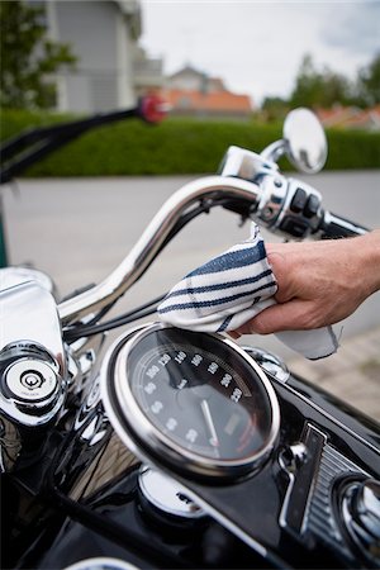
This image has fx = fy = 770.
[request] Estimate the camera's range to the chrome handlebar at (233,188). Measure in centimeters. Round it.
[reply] It's 88 cm away.
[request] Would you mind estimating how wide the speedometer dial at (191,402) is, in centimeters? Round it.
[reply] I'd say 11 cm.
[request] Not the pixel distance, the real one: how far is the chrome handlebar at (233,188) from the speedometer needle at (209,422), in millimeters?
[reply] 334 mm
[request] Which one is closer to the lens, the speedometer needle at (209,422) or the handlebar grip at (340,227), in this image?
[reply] Looks like the speedometer needle.
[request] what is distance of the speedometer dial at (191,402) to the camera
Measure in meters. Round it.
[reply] I'd estimate 0.64 m.
